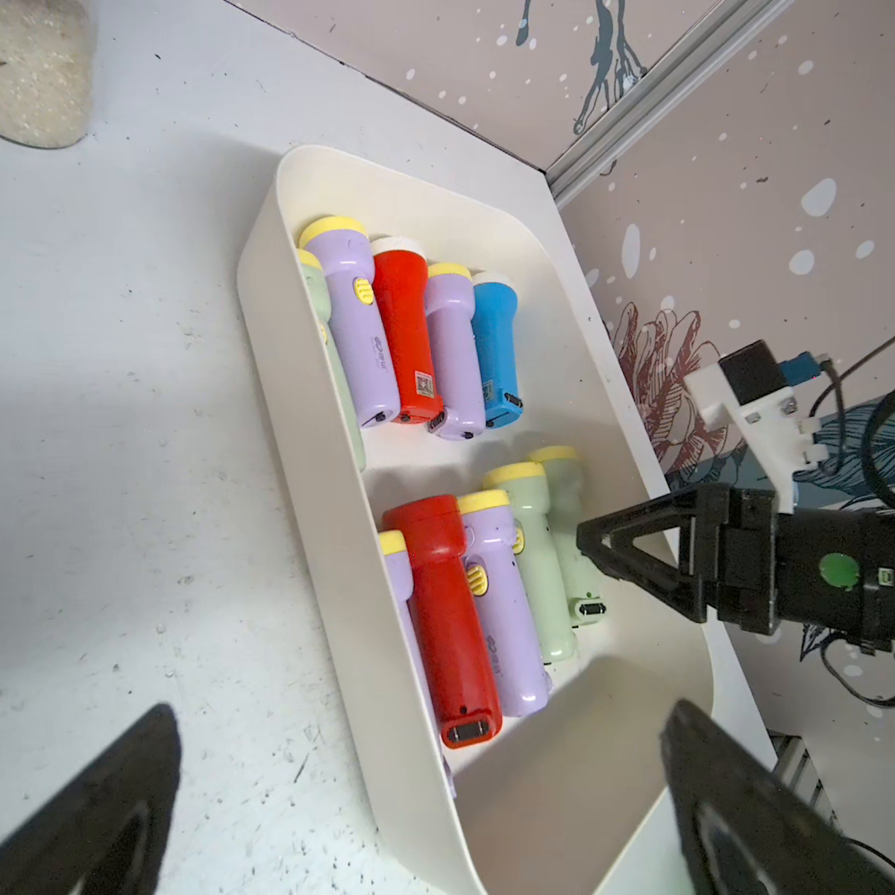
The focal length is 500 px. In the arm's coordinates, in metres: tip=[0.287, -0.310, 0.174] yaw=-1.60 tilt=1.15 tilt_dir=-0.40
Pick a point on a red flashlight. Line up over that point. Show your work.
Red flashlight: at (429, 520)
Going straight down, the gripper lands at: (166, 742)
Gap right in the image ≈ 0.100 m
Gap up in the image ≈ 0.100 m
Image right, in the arm's axes = (cos(yaw), sin(yaw)) = (cos(-1.60), sin(-1.60)) = (-0.029, -1.000)
Image up, in the arm's axes = (-sin(yaw), cos(yaw)) = (1.000, -0.029)
Move = gap right × image right + gap up × image up = 0.100 × (-0.029, -1.000) + 0.100 × (1.000, -0.029) = (0.097, -0.103) m
Target = tip + move = (0.287, -0.310) + (0.097, -0.103) = (0.384, -0.413) m
Length of the move = √(0.097² + (-0.103)²) = 0.141 m
Lined up before the move (within 0.02 m)? 0.141 ≥ 0.02, so no
